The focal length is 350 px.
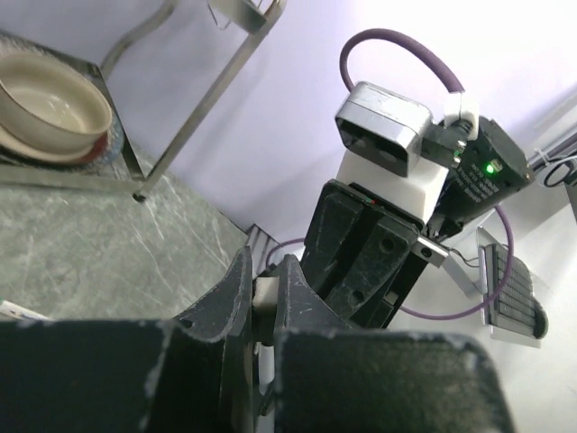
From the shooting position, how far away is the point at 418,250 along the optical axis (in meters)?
0.192

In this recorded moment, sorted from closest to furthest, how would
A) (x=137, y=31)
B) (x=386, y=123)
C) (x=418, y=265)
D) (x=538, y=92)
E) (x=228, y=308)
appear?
(x=228, y=308) → (x=386, y=123) → (x=418, y=265) → (x=137, y=31) → (x=538, y=92)

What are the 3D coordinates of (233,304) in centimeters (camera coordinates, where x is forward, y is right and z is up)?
(8.9, -1.4, -2.2)

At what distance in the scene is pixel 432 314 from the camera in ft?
3.287

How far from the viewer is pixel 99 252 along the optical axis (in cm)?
49.4

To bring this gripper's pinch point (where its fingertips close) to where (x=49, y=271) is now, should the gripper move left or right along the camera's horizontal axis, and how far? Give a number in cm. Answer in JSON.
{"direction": "left", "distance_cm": 28.3}

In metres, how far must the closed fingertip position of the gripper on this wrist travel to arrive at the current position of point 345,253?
0.063

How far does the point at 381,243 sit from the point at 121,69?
732mm

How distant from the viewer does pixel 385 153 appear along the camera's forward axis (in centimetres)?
17.6

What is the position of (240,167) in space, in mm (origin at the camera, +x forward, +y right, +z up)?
(791, -105, 115)

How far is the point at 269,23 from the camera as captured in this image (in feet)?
1.578

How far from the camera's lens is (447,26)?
63.8cm

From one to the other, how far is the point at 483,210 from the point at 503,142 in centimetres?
4.6

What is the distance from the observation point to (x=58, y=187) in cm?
51.6

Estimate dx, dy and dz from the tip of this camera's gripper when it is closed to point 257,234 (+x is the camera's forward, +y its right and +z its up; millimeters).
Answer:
(682, -64, -20)

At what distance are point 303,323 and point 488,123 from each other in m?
0.216

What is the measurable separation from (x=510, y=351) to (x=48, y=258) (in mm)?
1188

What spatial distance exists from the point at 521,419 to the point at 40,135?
151.9 centimetres

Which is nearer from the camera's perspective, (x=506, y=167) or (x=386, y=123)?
(x=386, y=123)

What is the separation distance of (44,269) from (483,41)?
0.794m

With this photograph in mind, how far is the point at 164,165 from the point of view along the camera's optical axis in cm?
59.2

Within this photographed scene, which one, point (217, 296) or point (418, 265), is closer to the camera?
point (217, 296)

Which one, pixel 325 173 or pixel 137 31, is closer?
pixel 137 31

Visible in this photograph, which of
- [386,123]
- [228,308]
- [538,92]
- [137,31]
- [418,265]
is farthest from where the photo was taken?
[538,92]

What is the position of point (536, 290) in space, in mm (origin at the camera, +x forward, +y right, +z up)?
(937, 670, -191)

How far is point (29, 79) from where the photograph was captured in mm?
499

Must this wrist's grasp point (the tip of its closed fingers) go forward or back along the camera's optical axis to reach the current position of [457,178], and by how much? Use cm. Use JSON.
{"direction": "forward", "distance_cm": 8.5}
